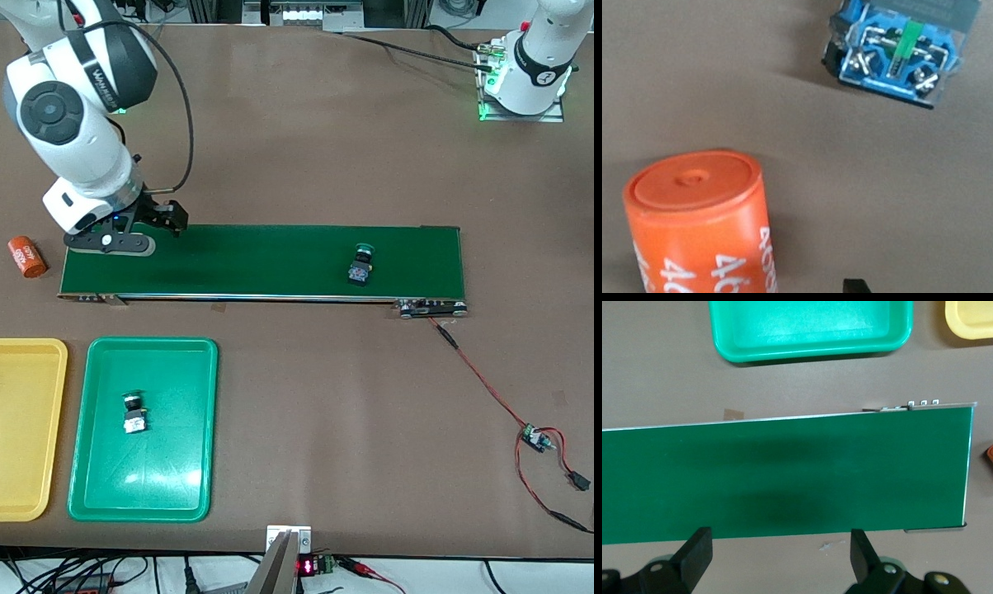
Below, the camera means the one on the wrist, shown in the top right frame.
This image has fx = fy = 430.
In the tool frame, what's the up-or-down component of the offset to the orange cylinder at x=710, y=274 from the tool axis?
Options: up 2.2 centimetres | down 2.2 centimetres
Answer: up 2.2 centimetres
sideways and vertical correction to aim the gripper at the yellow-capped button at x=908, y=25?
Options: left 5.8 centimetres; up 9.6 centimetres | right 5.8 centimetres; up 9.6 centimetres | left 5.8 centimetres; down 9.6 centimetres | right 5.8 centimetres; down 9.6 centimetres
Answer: right 5.8 centimetres; up 9.6 centimetres
